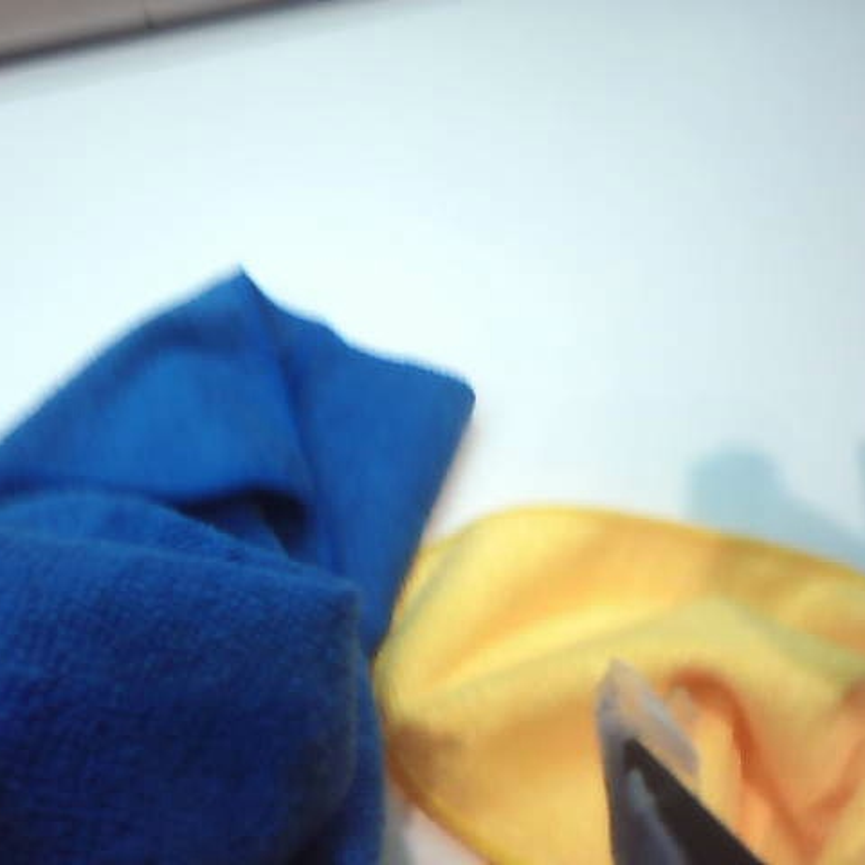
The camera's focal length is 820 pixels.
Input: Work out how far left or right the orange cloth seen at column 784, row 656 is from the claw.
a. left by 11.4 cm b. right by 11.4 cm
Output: b
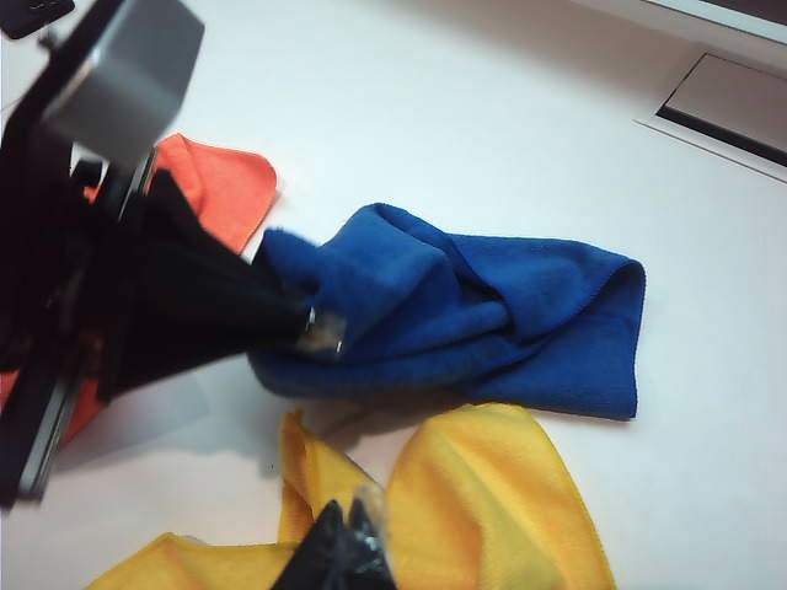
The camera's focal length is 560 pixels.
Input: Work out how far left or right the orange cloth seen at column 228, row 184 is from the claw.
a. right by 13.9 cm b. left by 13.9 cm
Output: b
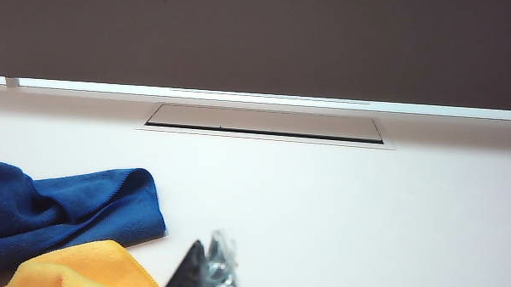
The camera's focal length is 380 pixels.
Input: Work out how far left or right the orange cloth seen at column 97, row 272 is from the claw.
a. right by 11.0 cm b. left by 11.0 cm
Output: b
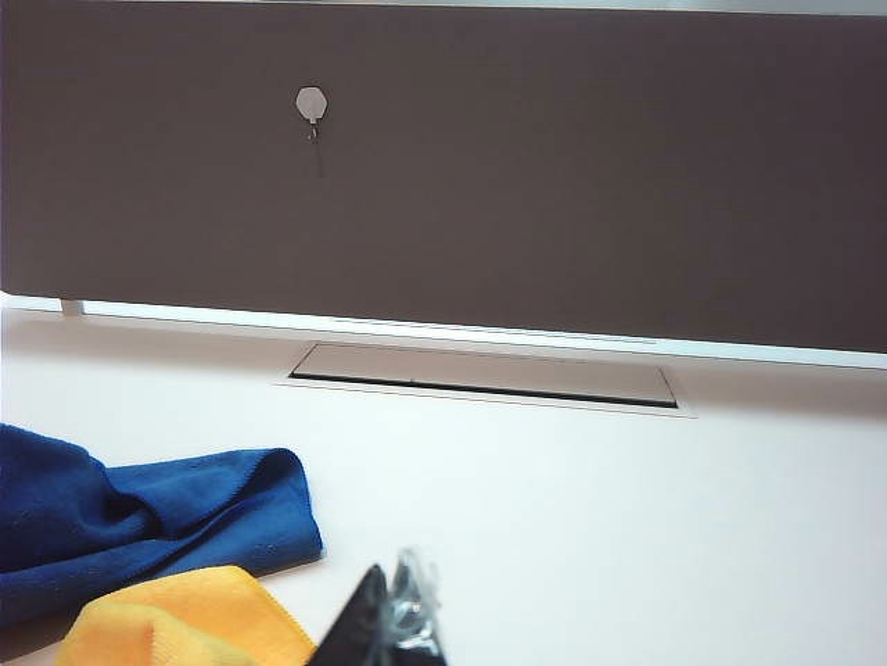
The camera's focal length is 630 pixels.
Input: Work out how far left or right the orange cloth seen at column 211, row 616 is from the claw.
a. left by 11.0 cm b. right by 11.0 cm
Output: a
